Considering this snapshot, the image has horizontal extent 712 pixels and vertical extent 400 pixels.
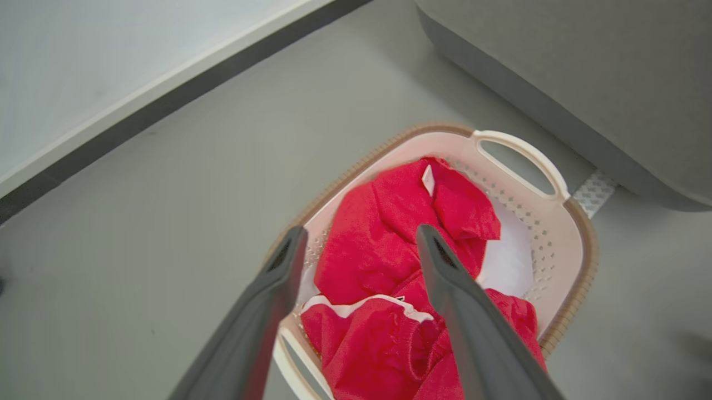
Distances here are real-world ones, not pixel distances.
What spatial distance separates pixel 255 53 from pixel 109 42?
25.0 centimetres

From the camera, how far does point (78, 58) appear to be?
0.395 meters

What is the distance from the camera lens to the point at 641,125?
0.970 ft

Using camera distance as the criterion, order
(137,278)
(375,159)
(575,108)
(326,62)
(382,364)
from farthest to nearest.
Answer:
(326,62)
(137,278)
(575,108)
(375,159)
(382,364)

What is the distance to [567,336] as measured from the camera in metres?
0.356

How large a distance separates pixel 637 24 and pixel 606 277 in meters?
0.322

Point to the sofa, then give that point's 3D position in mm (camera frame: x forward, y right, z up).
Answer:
(555, 67), at (334, 253, 185)

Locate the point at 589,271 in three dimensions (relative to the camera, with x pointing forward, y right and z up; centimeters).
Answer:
(23.3, 20.6, -5.3)

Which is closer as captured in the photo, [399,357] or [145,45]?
[399,357]

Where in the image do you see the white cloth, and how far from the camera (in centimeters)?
[508,260], 33.0 centimeters

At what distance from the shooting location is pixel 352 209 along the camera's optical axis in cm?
29.6

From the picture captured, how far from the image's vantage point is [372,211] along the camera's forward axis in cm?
29.0

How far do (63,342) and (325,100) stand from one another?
59.5 centimetres

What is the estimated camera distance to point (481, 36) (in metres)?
0.391

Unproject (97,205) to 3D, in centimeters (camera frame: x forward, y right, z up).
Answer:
(47.8, -47.9, 1.3)

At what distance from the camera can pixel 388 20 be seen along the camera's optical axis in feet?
2.026

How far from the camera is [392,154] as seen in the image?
1.029 ft

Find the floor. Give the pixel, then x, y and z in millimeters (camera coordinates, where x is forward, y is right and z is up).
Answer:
(167,194), at (477, -341, 33)

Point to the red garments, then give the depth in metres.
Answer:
[379, 244], 0.280 metres

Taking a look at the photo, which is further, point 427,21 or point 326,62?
point 326,62

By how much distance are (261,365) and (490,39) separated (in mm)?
480
